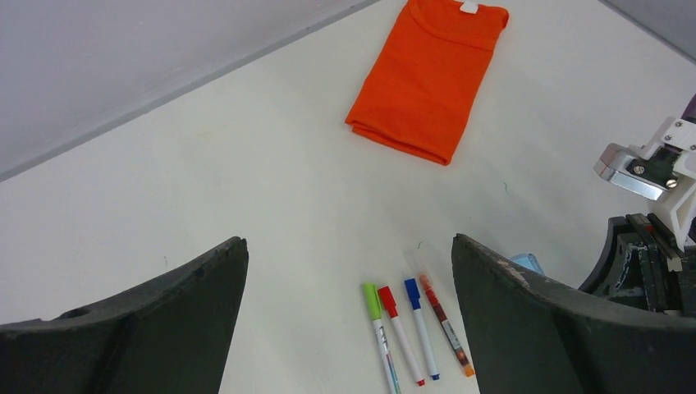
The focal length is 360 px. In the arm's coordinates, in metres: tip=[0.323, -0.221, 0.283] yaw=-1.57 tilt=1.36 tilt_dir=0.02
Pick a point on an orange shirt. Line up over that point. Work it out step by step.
Orange shirt: pixel (412, 107)
Where the gripper would land: (367, 328)
Error right in the image ~ 0.068 m
Error up in the image ~ 0.284 m
Image right, in the arm's axes = (cos(yaw), sin(yaw)) = (cos(-1.57), sin(-1.57)) = (0.001, -1.000)
Image up, in the arm's axes = (-sin(yaw), cos(yaw)) = (1.000, 0.001)
Move = error right * image right + error up * image up = 0.068 * (0.001, -1.000) + 0.284 * (1.000, 0.001) = (0.284, -0.068) m
Goal = tip + move = (0.323, -0.221) + (0.284, -0.068) = (0.607, -0.289) m
Distance to move = sqrt(0.284**2 + (-0.068)**2) = 0.292 m
Lined up before the move (within 0.02 m)? 0.292 >= 0.02, so no
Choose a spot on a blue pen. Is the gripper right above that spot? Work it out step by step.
Blue pen: pixel (412, 286)
Where the gripper would land: (367, 328)
Error right in the image ~ 0.050 m
Error up in the image ~ 0.042 m
Image right, in the arm's axes = (cos(yaw), sin(yaw)) = (cos(-1.57), sin(-1.57)) = (0.001, -1.000)
Image up, in the arm's axes = (-sin(yaw), cos(yaw)) = (1.000, 0.001)
Move = error right * image right + error up * image up = 0.050 * (0.001, -1.000) + 0.042 * (1.000, 0.001) = (0.042, -0.050) m
Goal = tip + move = (0.323, -0.221) + (0.042, -0.050) = (0.365, -0.271) m
Distance to move = sqrt(0.042**2 + (-0.050)**2) = 0.065 m
Lined up (within 0.02 m)? 0.065 >= 0.02, so no
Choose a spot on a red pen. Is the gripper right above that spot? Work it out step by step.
Red pen: pixel (446, 323)
Where the gripper would land: (367, 328)
Error right in the image ~ 0.084 m
Error up in the image ~ 0.003 m
Image right, in the arm's axes = (cos(yaw), sin(yaw)) = (cos(-1.57), sin(-1.57)) = (0.001, -1.000)
Image up, in the arm's axes = (-sin(yaw), cos(yaw)) = (1.000, 0.001)
Move = error right * image right + error up * image up = 0.084 * (0.001, -1.000) + 0.003 * (1.000, 0.001) = (0.003, -0.084) m
Goal = tip + move = (0.323, -0.221) + (0.003, -0.084) = (0.326, -0.305) m
Distance to move = sqrt(0.003**2 + (-0.084)**2) = 0.084 m
Lined up (within 0.02 m)? 0.084 >= 0.02, so no
